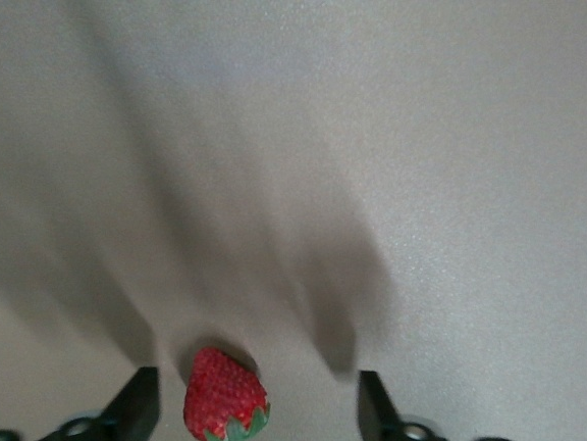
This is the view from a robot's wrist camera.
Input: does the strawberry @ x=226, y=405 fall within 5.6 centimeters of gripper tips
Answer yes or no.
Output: yes
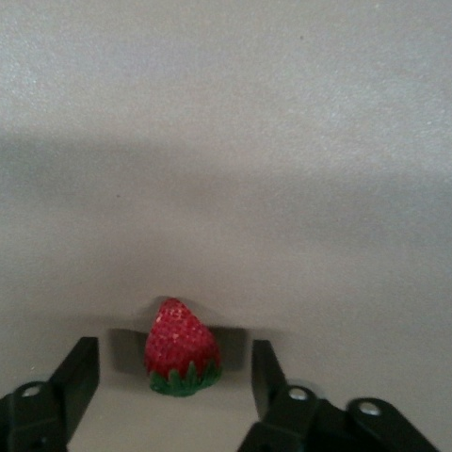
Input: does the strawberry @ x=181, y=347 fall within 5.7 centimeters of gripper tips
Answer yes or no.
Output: yes
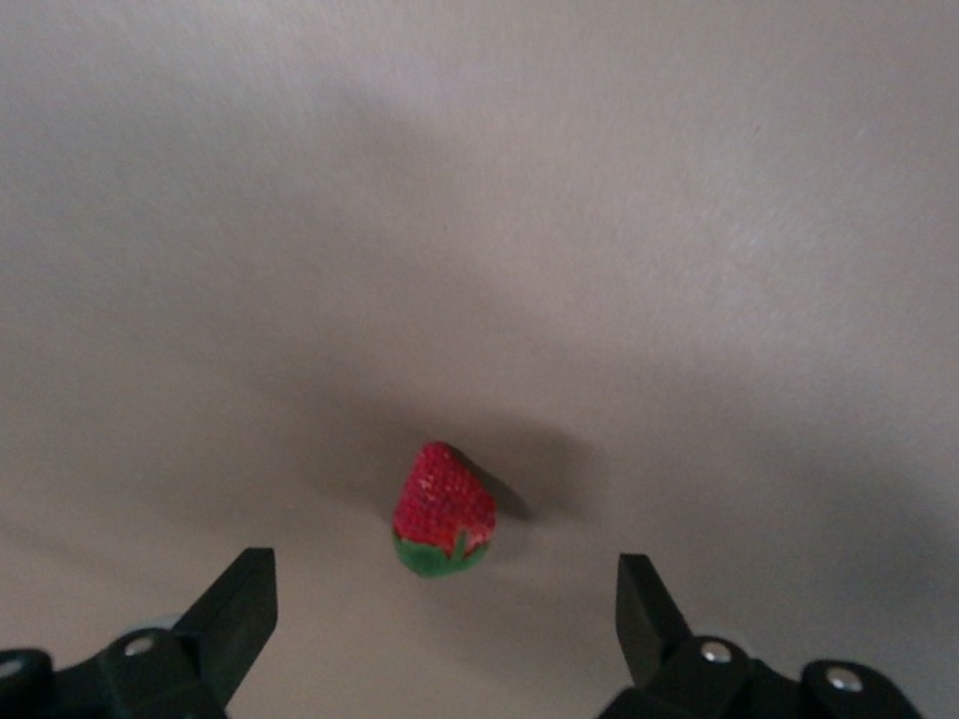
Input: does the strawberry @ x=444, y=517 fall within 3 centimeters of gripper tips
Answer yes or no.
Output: yes
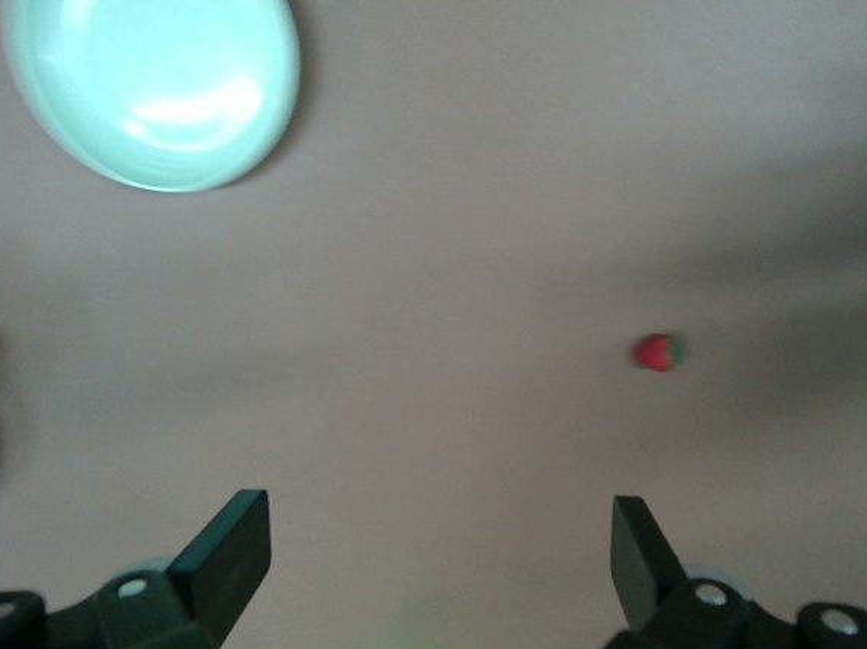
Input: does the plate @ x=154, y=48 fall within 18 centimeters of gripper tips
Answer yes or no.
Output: no
